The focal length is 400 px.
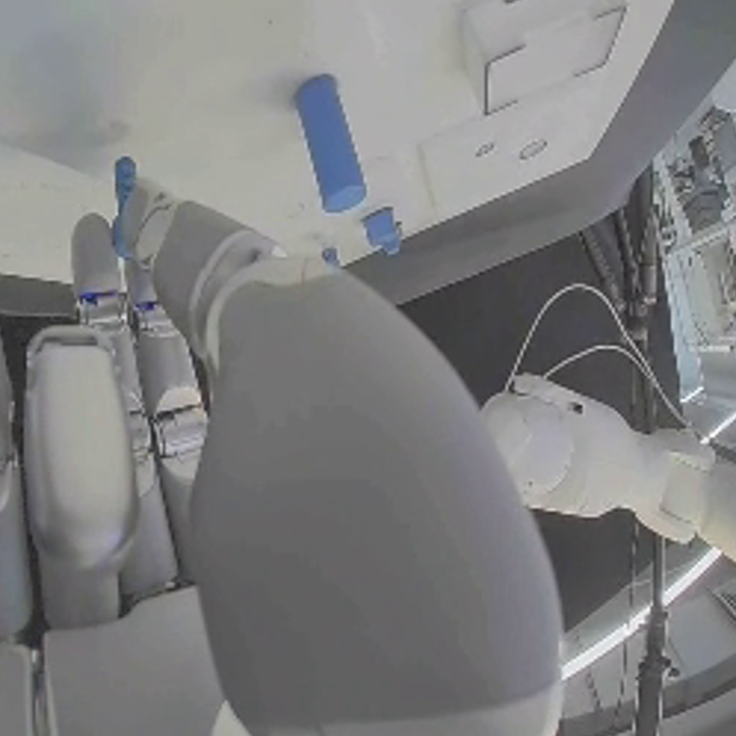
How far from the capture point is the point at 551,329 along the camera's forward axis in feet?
2.513

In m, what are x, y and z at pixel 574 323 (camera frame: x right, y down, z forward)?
(0.415, -0.064, 0.761)

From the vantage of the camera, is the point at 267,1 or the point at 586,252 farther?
the point at 586,252

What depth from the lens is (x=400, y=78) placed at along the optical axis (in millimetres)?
163

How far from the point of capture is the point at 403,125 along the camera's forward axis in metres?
0.199

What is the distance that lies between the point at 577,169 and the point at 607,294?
45.9 centimetres

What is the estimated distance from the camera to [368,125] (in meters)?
0.188

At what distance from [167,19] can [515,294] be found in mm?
765

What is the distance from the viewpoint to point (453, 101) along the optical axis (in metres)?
0.193

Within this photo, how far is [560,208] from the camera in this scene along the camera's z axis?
1.643 ft

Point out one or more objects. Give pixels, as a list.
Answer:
- small blue peg (122,187)

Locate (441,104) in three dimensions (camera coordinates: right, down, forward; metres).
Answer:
(0.043, -0.107, 0.192)

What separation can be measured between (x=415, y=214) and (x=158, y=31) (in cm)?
25.3

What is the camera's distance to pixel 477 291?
2.562 feet

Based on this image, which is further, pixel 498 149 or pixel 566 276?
pixel 566 276

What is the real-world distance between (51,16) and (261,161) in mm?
121

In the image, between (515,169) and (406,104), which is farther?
(515,169)

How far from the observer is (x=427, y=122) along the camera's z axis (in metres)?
0.202
